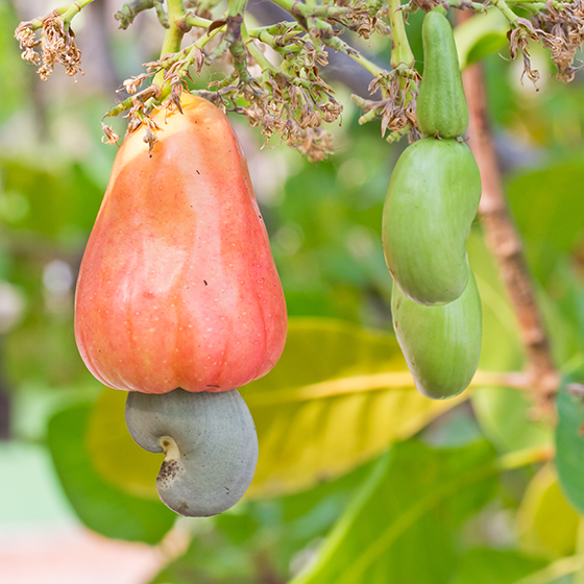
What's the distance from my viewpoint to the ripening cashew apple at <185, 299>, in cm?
It's about 25.3 centimetres away.
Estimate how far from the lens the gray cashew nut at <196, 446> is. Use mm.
The depth is 257 millimetres.
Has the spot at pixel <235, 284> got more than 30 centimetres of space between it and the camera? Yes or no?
No.
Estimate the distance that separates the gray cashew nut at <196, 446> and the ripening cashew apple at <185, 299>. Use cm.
Straight line: 3.6 centimetres.
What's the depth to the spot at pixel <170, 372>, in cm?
The camera is 25.4 centimetres from the spot at pixel <170, 372>.
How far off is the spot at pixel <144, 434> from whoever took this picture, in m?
The camera is 0.261 metres from the spot at pixel <144, 434>.
